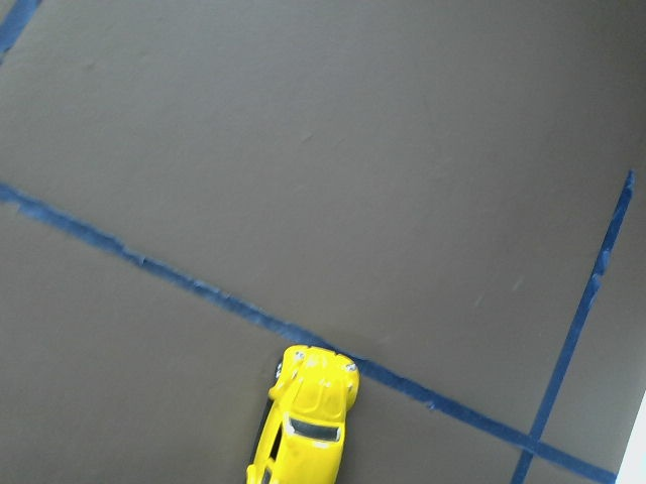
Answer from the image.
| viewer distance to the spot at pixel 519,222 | 324 mm |
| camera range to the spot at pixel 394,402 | 296 mm |
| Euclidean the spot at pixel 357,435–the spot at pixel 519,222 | 179 mm |
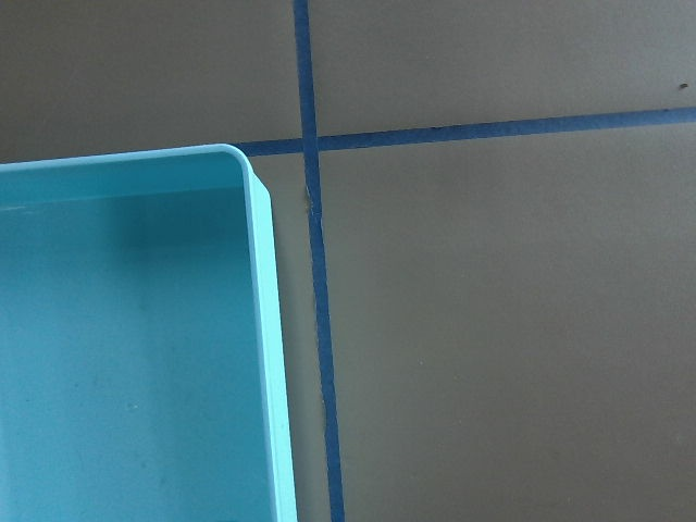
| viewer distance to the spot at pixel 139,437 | 367 mm |
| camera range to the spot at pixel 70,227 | 360 mm |
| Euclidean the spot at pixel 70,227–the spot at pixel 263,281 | 170 mm |
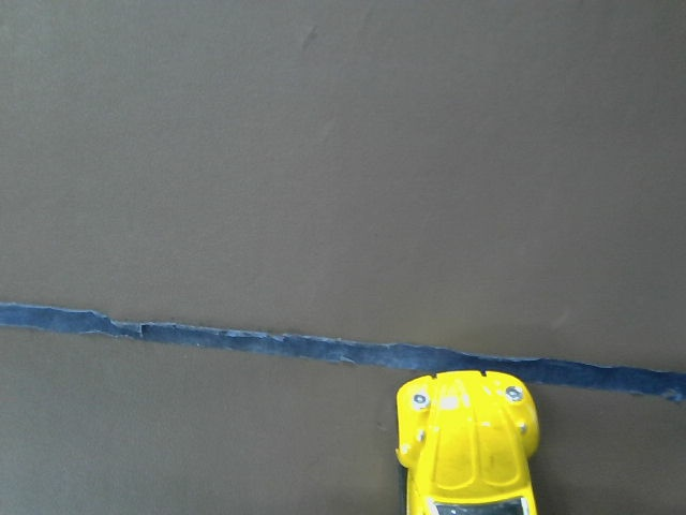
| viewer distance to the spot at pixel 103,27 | 168 mm |
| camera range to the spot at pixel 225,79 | 171 mm |
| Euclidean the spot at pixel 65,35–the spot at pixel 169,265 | 85 mm |
